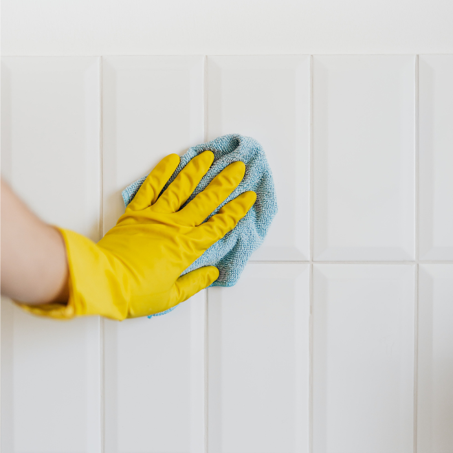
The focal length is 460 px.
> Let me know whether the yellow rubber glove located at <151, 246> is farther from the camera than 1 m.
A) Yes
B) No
B)
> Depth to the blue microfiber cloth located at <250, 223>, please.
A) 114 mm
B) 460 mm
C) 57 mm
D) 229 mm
B)
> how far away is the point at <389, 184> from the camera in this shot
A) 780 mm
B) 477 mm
B)
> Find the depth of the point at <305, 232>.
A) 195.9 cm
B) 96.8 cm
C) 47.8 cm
C)
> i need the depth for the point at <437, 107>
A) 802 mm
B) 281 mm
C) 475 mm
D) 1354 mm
C)
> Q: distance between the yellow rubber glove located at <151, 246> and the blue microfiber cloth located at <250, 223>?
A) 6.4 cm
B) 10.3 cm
B)
